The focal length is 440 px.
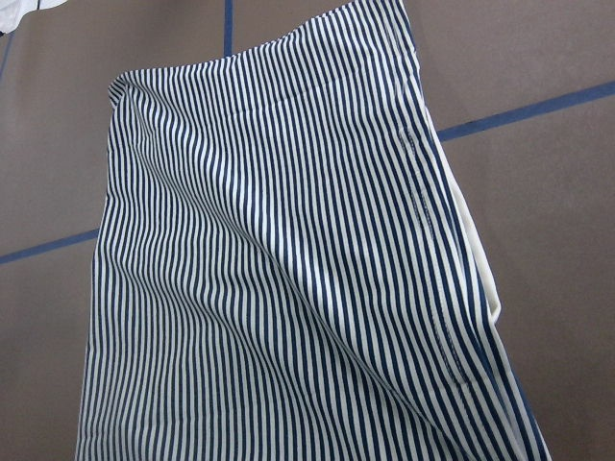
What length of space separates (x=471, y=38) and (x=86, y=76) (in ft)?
1.489

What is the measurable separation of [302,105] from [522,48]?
0.176 metres

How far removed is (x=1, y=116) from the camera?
1.969ft

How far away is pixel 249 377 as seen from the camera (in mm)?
315

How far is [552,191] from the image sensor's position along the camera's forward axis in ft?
0.917

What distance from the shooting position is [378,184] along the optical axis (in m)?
0.323

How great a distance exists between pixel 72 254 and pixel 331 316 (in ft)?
0.948

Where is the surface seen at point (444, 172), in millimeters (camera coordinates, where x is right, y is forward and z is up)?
(93, 305, 39)

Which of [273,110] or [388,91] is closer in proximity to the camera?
[388,91]

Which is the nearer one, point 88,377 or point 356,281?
point 356,281

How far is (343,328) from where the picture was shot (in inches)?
11.33

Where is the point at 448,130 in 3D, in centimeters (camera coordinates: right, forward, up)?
(10.2, 32.4, 7.2)

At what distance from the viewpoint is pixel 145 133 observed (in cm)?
44.9

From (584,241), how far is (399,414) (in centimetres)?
15.1

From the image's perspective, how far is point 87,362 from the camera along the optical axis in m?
0.371

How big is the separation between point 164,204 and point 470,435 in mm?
310

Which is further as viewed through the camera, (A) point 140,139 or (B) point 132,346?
(A) point 140,139

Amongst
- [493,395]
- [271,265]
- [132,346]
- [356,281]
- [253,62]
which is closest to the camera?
[493,395]

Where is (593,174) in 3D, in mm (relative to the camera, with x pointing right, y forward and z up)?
(176, 273, 34)

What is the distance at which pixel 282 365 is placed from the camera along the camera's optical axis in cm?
29.7

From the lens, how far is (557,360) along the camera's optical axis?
24.6 centimetres

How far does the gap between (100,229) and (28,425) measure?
0.590 ft

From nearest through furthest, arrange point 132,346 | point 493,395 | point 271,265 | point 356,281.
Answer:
point 493,395
point 356,281
point 271,265
point 132,346
